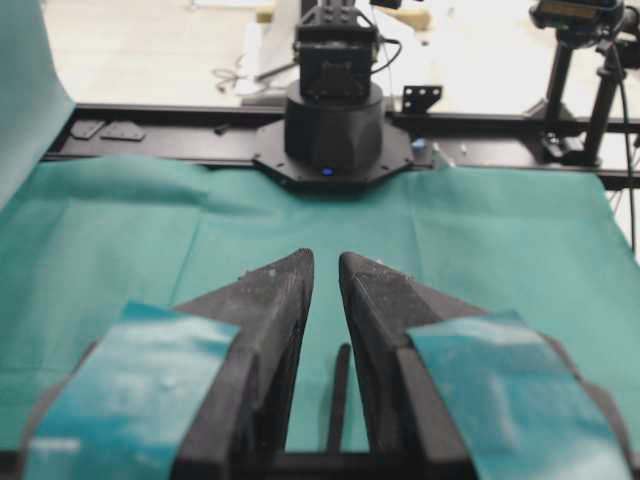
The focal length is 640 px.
Depth estimate for the surface at (115, 135), please. (in meters) Just the number.
=> 0.806
What is the true 3D distance from the strip at (340, 400) to the surface at (575, 229)? (in meters) Just the number.
=> 0.348
Distance between the surface at (105, 316) and the surface at (135, 128) please
(in meters) Just the number.
=> 0.379
Can you tell how far the surface at (624, 292) is from the camera? (in meters) Just the number.
=> 0.560
In this picture, how far from the camera is the strip at (340, 400)? (in meters) Just the number.
=> 0.442
depth from camera for the surface at (575, 229)
(in meters) Just the number.
=> 0.651
